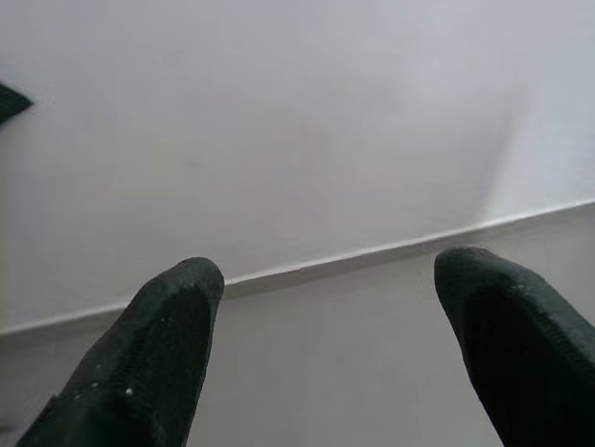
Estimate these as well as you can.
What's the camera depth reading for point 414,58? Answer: 83.8 cm.
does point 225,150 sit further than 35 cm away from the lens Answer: Yes.
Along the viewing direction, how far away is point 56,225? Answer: 82.6 cm.
